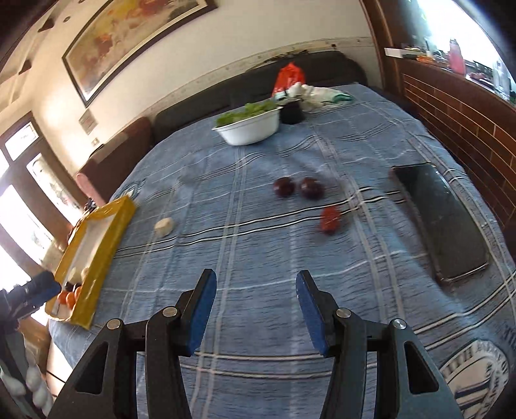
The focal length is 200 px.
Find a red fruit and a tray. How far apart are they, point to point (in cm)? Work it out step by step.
Red fruit: pixel (330, 219), depth ~ 18.8 cm
Tray: pixel (96, 255), depth ~ 27.4 cm
Difference in the image plane ~ 36.9 cm
Depth difference = 27.4 - 18.8 = 8.6 cm
Straight-line distance = sqrt(difference in the image plane**2 + depth difference**2) = sqrt(36.9**2 + 8.6**2) = 37.9 cm
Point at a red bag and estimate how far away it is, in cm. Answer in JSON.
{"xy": [288, 75], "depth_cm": 85.0}
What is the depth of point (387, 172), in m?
0.208
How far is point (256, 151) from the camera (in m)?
0.359
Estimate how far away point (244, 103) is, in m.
1.328
